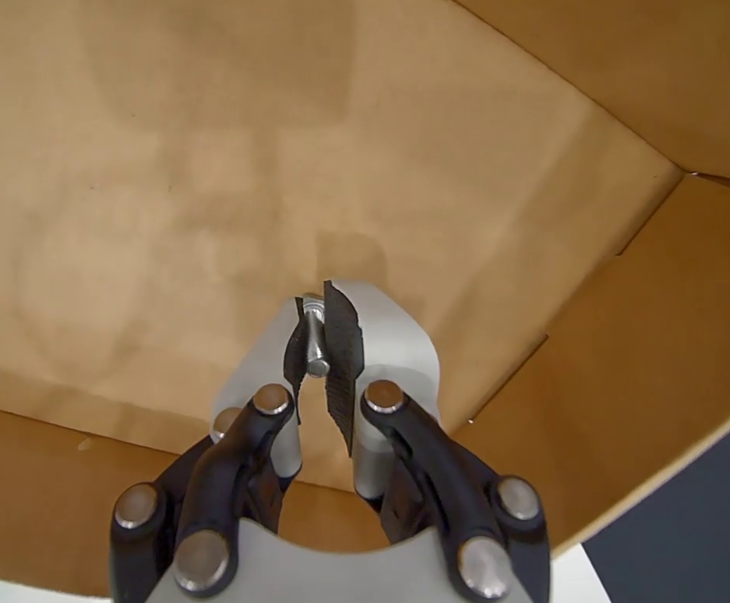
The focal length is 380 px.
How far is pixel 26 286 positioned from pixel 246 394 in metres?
0.096

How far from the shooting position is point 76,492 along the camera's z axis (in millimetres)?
136

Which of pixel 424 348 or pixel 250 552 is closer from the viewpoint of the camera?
pixel 250 552

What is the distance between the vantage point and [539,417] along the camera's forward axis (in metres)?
0.141

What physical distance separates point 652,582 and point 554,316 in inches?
34.28

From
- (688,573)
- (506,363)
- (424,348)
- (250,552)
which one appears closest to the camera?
(250,552)

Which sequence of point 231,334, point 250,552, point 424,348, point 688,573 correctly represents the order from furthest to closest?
point 688,573
point 231,334
point 424,348
point 250,552

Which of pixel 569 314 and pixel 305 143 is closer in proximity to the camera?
pixel 305 143

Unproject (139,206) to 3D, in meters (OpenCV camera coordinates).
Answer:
(-0.069, -0.029, 0.110)

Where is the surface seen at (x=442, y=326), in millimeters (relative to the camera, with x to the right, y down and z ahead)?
(28, 10, 146)

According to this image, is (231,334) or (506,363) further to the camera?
(506,363)

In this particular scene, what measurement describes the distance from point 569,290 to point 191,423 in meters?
0.166

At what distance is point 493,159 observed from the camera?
0.114 metres

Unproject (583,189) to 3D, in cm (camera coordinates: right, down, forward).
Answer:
(7.0, -3.6, 12.2)

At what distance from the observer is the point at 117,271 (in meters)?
0.120

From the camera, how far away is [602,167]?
0.119 metres

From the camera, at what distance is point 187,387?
0.149 metres

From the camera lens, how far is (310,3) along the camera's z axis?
0.090 m

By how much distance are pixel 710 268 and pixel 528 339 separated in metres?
0.064

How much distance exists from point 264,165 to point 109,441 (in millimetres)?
142

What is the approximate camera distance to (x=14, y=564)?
11.0 centimetres

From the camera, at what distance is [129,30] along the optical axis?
8.8 centimetres

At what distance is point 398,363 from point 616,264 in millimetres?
94
